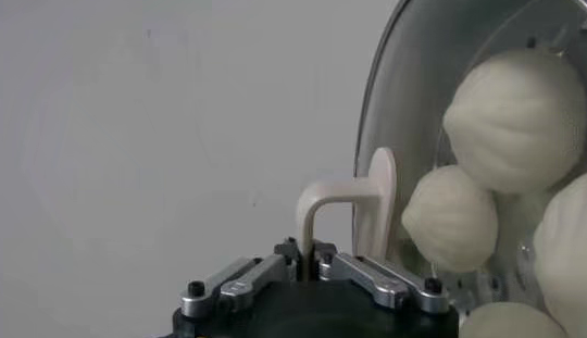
Judging by eye, point column 340, row 243 is 0.523 m from the camera.
Relative to the camera, point column 15, row 84 sits at a depth of 0.455 m.
Measured from the camera, point column 10, row 40 is 0.446 m away.
Behind point column 523, row 109, at a greater camera distance, sits point column 62, row 110, by 0.289 m.
Of point column 0, row 95 and point column 526, row 127, the one farther from the camera is point column 0, row 95.
